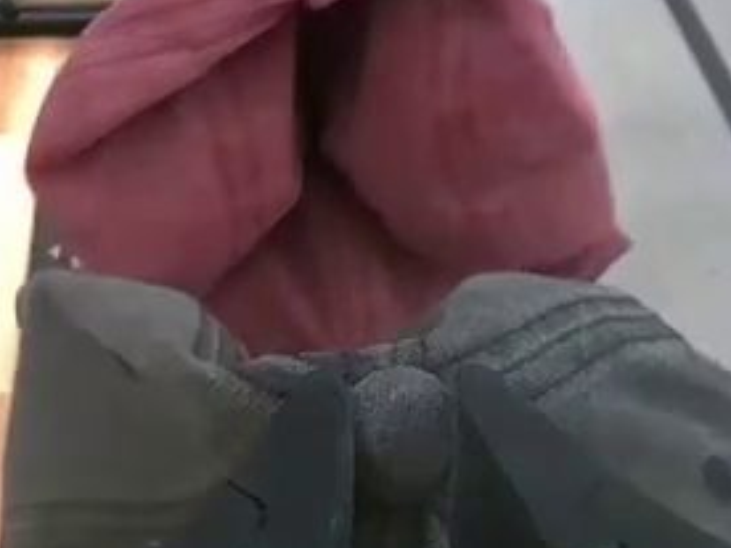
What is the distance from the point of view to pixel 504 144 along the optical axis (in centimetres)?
23.9

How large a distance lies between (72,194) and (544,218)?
5.29 inches

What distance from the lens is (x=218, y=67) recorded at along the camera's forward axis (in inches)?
9.08

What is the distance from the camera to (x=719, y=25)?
2155 mm

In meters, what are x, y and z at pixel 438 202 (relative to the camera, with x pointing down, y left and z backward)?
(-0.021, -0.021, -0.255)

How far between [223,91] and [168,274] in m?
0.055

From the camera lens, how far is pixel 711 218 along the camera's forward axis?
1.779 m

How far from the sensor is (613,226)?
0.272 metres

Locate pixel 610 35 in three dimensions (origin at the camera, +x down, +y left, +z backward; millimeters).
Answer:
(-571, -581, -2081)

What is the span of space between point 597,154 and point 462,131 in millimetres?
40

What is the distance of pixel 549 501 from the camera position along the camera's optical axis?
0.072 metres

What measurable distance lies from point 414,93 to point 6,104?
0.461 meters

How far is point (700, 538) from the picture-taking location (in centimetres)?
6.7

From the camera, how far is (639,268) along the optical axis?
5.501ft

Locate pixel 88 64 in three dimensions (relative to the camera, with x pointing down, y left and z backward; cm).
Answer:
(-5.6, 7.4, -22.3)

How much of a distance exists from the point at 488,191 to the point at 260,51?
2.98 inches

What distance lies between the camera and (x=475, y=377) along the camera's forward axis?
103 millimetres

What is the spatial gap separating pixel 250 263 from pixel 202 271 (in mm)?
23
